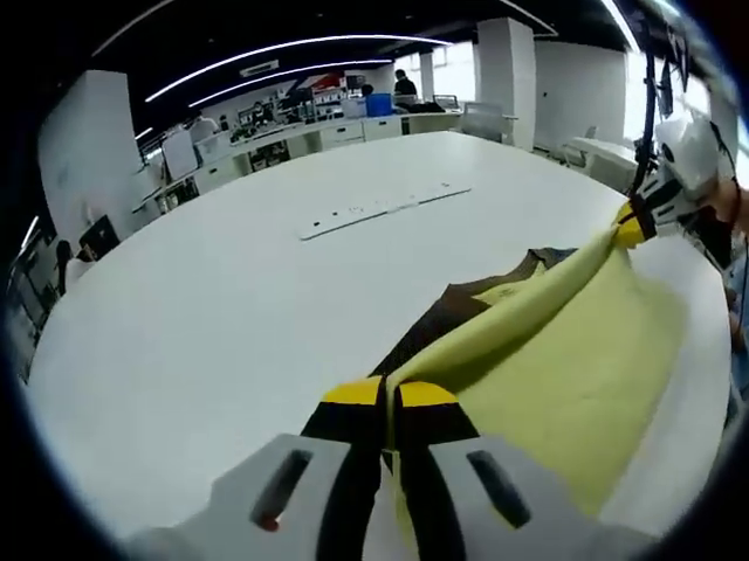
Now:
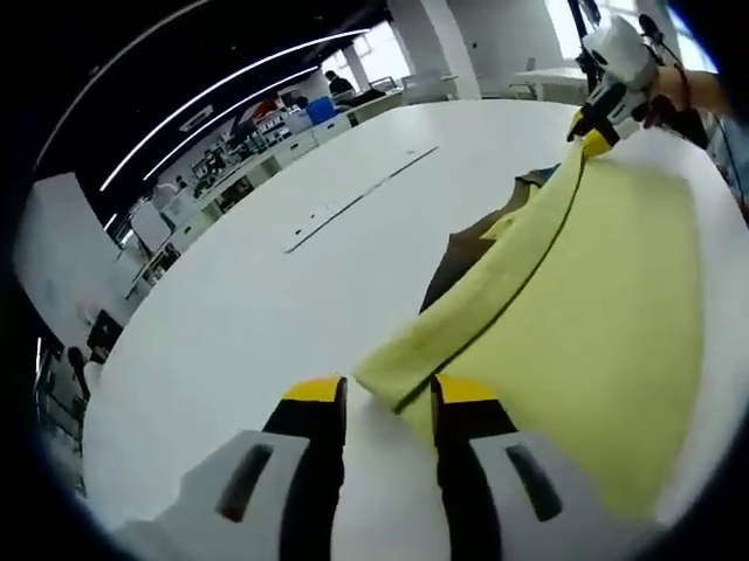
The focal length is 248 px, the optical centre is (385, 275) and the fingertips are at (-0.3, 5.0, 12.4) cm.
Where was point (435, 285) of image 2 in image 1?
[418, 327]
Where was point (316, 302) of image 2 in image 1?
[311, 298]
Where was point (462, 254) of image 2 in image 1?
[450, 307]
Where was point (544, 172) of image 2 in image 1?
[557, 252]
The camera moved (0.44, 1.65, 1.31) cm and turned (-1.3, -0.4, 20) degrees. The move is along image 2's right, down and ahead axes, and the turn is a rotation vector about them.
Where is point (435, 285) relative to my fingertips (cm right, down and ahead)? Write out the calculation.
In image 1: (418, 327)
Lens distortion: small
Corrected for the turn = (418, 327) rotated by (1.3, 0.4, -20) degrees = (434, 307)
Disparity in y = 307 − 285 = 22 px
Pixels from centre = 307 − 275 = 32 px
Depth = (focal length × move down − pixels from centre × move ahead) ÷ disparity = (248 × 1.65 − 32 × 1.31) ÷ 22 = (409.2 − 41.92) ÷ 22 = 367.28 ÷ 22 = 16.7 cm
Right of the camera = (x − centre x) × depth ÷ focal length = (435 − 385) × 16.7 ÷ 248 = 3.4 cm
Down from the camera = (y − centre y) × depth ÷ focal length = (285 − 275) × 16.7 ÷ 248 = 0.7 cm
Offset = (right, down, depth) − fingertips = (3.4, 0.7, 16.7) − (-0.3, 5.0, 12.4) = (3.7, -4.3, 4.3) cm
Between the fingers? no
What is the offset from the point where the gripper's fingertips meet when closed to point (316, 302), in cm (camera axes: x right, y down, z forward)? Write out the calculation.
In image 1: (311, 298)
Lens distortion: too large to triangulate
Depth ≈ 20.4 cm
Right of the camera ≈ -5.9 cm
Down from the camera ≈ 2.3 cm
Offset = (right, down, depth) − fingertips = (-5.9, 2.3, 20.4) − (-0.3, 5.0, 12.4) = (-5.6, -2.7, 8.0) cm
Between the fingers? no
